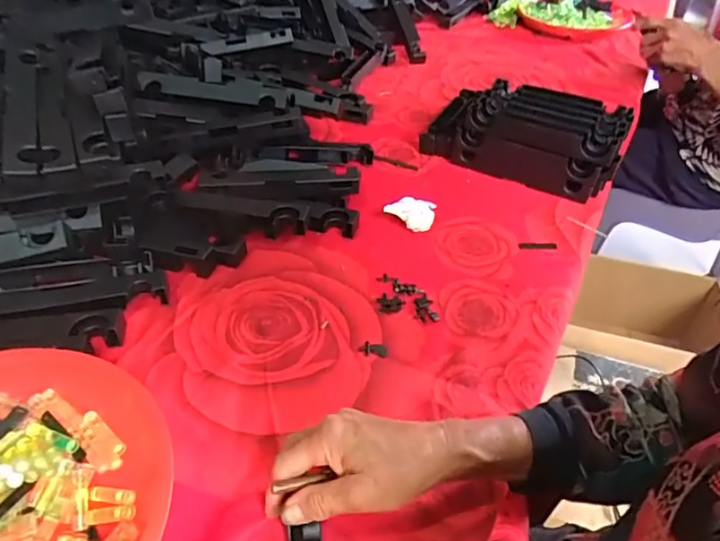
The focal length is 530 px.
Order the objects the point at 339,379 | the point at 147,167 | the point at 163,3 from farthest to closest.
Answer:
the point at 163,3, the point at 147,167, the point at 339,379

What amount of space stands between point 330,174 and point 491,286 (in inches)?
9.73

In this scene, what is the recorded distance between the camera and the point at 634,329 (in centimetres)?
118.5

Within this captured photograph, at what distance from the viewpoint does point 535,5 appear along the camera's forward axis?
49.69 inches

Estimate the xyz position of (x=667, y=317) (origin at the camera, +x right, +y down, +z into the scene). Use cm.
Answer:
(66.8, 10.2, 115.3)

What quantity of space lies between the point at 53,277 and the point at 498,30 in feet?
3.532

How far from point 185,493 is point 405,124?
0.682 meters

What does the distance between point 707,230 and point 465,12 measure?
728 millimetres

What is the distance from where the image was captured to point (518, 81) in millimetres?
1026

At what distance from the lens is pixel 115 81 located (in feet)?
1.936

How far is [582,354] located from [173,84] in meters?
0.785

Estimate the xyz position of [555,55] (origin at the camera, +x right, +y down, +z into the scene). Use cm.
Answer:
(39.1, -42.9, 106.1)

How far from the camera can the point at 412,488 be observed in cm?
33.1

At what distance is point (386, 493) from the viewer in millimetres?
330

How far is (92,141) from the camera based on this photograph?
1.811 ft

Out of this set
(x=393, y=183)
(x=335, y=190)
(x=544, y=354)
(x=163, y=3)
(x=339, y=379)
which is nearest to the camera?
(x=339, y=379)

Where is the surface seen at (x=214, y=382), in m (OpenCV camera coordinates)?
(-0.128, 0.098, 0.468)

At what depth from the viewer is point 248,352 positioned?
0.496 m

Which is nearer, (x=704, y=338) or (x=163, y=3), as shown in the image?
(x=163, y=3)

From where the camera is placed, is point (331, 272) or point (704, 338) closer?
point (331, 272)

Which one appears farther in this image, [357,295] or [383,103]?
[383,103]

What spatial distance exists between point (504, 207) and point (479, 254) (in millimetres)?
114

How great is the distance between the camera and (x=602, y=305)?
113.4cm
